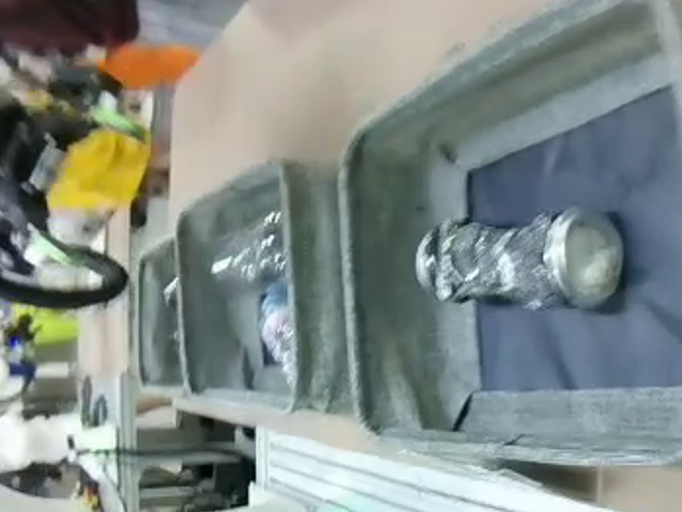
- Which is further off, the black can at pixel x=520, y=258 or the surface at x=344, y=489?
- Farther: the surface at x=344, y=489
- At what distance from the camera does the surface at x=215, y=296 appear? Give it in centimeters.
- 82.9 cm.
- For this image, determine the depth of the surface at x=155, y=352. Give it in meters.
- About 1.093 m.
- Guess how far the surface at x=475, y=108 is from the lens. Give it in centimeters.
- Looks like 46.2 cm.
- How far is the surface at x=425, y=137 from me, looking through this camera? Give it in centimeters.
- I'd estimate 51.2 cm.
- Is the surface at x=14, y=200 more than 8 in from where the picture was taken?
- yes
